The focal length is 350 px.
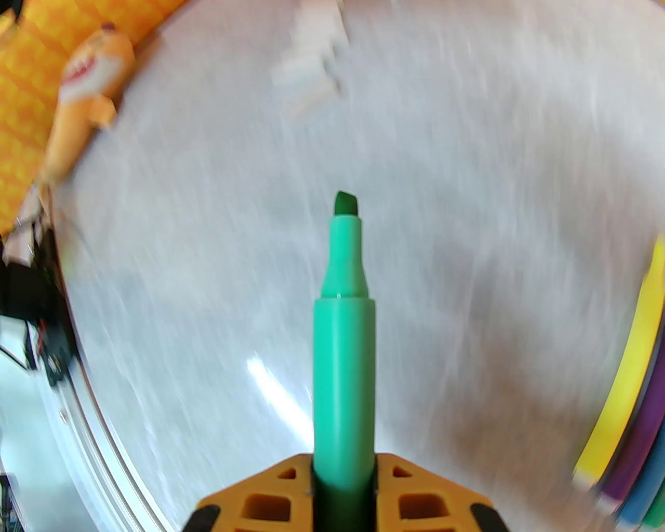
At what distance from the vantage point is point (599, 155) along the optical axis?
134 mm

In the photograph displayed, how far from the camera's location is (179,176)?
0.226 metres

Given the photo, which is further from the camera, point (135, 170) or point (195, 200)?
point (135, 170)

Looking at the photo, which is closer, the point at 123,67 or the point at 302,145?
the point at 302,145

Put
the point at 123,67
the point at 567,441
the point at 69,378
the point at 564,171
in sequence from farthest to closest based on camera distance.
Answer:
1. the point at 123,67
2. the point at 69,378
3. the point at 564,171
4. the point at 567,441

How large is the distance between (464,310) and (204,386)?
0.466 ft

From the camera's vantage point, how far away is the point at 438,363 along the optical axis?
145 millimetres

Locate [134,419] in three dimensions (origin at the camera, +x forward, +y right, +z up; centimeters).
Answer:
(19.5, -13.9, -9.2)

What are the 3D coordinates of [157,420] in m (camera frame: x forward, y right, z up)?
(0.188, -0.114, -0.086)

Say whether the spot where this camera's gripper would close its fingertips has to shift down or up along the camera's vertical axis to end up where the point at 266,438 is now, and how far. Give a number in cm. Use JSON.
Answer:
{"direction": "down", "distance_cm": 2.9}

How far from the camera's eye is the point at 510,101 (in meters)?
0.157

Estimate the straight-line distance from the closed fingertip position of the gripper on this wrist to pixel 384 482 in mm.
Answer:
21

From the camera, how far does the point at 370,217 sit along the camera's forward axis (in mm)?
170

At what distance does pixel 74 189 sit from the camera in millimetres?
296

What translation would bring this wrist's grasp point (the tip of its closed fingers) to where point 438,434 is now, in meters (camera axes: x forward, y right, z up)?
(0.048, 0.043, -0.016)

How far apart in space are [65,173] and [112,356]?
27.0 centimetres

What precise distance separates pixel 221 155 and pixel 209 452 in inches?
7.41

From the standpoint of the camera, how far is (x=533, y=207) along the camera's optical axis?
5.65 inches

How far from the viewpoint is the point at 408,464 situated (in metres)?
0.079

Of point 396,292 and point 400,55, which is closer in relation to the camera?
point 396,292

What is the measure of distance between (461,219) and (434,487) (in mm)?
121

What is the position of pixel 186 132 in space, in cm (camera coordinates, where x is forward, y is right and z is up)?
(23.7, -11.8, 12.2)

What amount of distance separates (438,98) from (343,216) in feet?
0.463

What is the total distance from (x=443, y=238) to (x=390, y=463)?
10.7cm

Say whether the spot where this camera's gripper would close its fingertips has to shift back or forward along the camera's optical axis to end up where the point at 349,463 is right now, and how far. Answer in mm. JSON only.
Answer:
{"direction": "back", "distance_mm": 19}

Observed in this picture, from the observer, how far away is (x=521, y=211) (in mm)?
145

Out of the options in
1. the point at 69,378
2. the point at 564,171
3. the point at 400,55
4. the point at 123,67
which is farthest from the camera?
the point at 123,67
